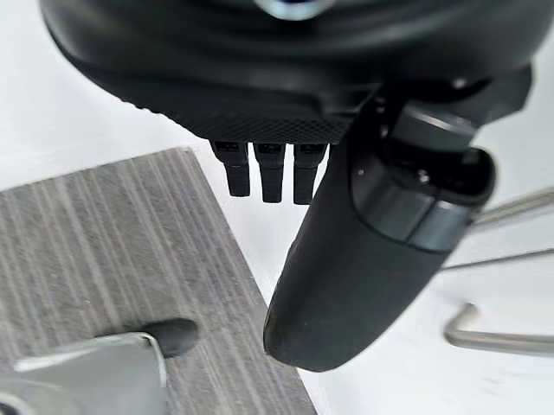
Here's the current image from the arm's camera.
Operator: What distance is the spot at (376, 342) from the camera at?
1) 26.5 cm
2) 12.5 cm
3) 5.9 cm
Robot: 1
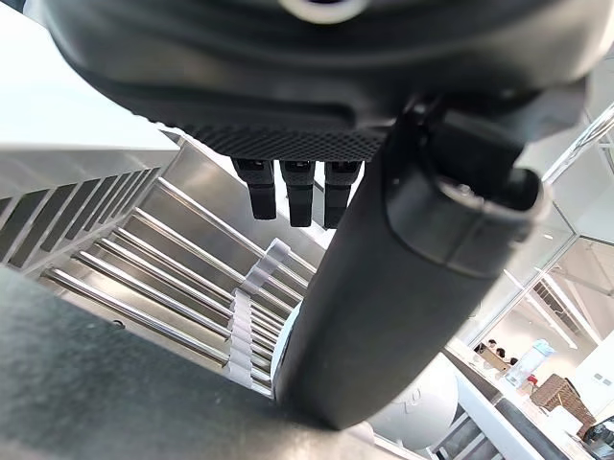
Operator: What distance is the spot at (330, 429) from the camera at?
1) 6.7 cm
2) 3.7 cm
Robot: 1
